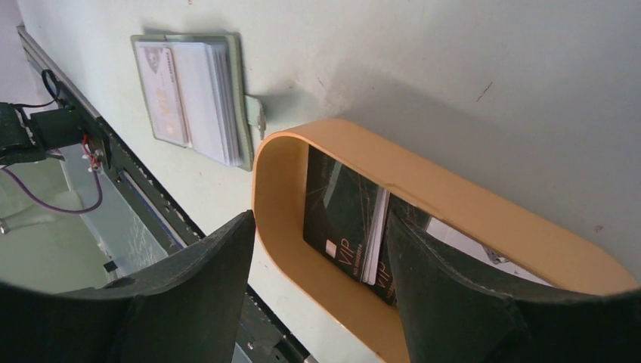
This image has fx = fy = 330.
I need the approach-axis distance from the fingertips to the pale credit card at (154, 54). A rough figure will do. 19 centimetres.
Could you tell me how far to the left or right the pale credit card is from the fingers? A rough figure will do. 15 centimetres to the left.
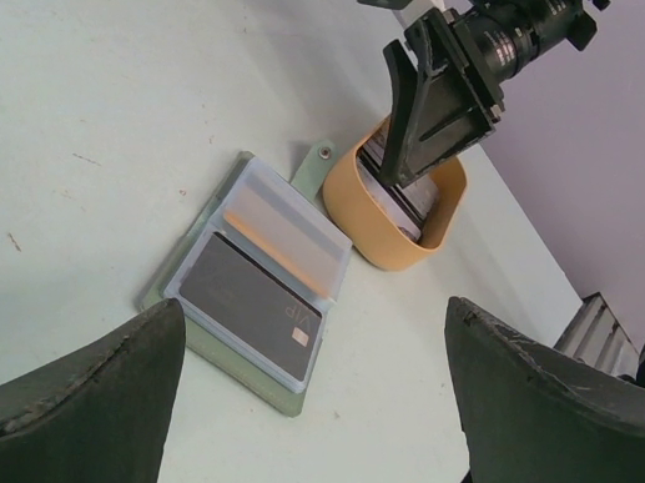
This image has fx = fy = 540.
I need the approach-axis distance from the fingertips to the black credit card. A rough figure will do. 9 centimetres.
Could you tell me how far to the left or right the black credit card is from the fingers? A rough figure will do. 5 centimetres to the left.
